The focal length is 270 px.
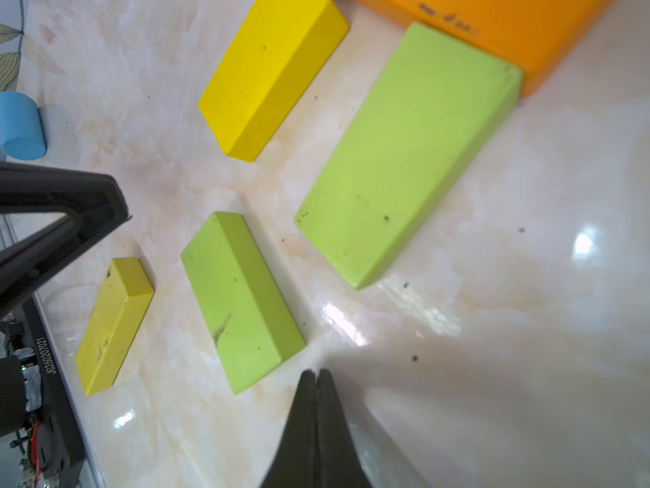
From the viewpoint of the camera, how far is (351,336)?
9.4cm

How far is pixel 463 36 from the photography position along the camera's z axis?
0.203 feet

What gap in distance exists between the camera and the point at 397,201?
70 mm

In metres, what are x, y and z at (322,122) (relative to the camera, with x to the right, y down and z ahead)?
(-0.001, -0.041, 0.098)

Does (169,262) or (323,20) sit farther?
(169,262)

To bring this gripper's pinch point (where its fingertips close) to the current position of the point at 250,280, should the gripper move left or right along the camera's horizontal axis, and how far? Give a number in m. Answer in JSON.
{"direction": "left", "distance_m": 0.027}

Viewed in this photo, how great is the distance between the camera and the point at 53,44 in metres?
0.26

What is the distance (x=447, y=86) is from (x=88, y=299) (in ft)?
0.88

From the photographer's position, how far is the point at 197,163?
13.7 centimetres

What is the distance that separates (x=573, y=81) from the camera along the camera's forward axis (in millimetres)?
63

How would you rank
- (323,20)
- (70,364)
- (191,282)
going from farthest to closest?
(70,364) → (191,282) → (323,20)

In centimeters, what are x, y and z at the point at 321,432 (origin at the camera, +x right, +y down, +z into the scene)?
(-0.1, 4.4, 6.9)

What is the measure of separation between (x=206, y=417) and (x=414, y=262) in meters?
0.12

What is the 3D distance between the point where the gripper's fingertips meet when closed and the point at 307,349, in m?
0.01

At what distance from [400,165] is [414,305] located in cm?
3.9

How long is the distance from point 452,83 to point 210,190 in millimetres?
110

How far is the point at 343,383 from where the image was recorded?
9.5cm

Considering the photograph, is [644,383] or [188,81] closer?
[644,383]

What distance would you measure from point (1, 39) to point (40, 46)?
0.12 meters

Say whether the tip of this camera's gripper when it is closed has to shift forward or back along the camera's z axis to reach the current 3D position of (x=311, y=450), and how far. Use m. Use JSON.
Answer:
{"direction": "back", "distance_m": 0.030}

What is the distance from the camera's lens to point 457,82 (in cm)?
6.3

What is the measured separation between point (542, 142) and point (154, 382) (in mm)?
205

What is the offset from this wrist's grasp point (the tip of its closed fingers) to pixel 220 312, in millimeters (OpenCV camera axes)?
(-40, -23, 9)

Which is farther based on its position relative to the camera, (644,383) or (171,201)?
(171,201)

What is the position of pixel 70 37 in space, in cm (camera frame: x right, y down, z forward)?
(-22.5, -17.0, 23.1)

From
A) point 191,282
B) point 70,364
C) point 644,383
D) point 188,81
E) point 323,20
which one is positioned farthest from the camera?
point 70,364

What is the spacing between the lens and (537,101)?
0.07 metres
